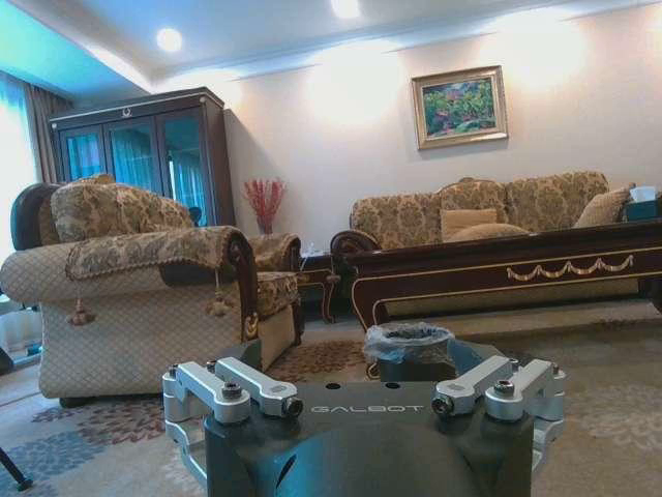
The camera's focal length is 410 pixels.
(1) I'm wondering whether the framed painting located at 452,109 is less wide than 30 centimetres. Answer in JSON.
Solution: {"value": false}
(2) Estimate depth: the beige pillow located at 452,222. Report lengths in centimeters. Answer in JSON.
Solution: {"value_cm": 329.9}
